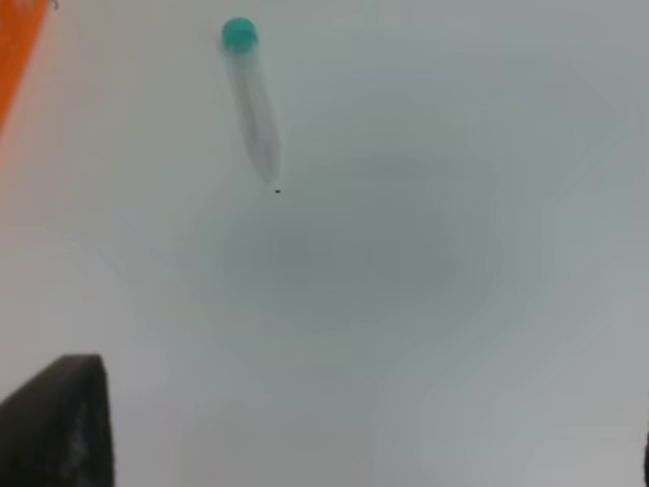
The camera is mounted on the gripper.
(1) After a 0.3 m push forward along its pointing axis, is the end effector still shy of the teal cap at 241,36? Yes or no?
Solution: Yes.
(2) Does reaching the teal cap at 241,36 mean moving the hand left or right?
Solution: Left.
